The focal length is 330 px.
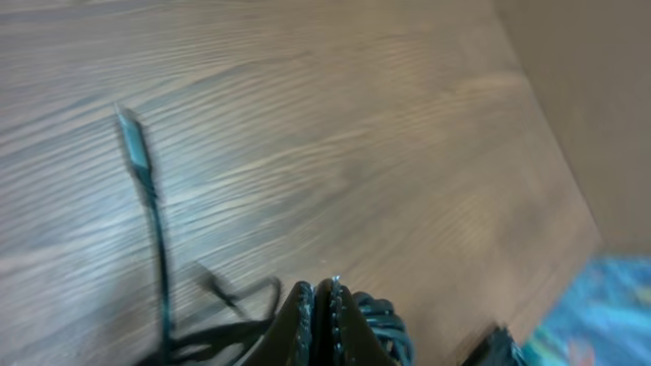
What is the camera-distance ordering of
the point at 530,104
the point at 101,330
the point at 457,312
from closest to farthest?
the point at 101,330, the point at 457,312, the point at 530,104

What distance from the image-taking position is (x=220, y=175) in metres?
0.365

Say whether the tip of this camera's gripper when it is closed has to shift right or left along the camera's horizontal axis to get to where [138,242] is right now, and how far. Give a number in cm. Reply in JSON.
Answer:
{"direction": "left", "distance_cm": 17.9}

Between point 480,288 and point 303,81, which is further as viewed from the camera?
point 480,288

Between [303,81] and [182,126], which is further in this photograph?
[303,81]

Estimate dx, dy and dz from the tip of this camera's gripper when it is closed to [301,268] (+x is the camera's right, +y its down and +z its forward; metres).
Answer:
(-0.028, 0.066, 0.290)

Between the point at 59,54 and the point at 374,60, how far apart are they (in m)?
0.392

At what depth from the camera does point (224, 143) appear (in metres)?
0.375

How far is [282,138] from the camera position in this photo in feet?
1.346

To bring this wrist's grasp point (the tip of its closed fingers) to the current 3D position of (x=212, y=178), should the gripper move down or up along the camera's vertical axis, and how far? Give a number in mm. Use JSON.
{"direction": "up", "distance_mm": 40}

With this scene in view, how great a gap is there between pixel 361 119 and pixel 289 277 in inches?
9.44

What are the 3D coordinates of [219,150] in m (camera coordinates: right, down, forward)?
(-0.120, -0.037, 0.370)

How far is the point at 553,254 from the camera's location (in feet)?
2.036

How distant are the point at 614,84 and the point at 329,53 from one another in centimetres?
54.7

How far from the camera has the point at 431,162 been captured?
0.522 meters

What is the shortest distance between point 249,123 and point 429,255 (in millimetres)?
310

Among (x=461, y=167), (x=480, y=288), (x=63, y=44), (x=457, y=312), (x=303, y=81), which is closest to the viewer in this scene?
(x=63, y=44)

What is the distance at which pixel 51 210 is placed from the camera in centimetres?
29.0

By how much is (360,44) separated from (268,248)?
0.338m

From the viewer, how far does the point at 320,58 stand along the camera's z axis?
0.465 metres

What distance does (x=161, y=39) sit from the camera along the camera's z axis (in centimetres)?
36.7

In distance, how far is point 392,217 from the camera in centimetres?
46.2

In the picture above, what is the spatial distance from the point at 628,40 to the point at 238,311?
76.1 centimetres

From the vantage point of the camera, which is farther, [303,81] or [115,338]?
[303,81]

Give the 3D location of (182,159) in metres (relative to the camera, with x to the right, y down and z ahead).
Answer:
(-0.153, -0.026, 0.351)

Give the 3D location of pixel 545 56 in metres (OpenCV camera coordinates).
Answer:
(0.451, -0.262, 0.674)

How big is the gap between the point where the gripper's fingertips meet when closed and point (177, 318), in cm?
28.1
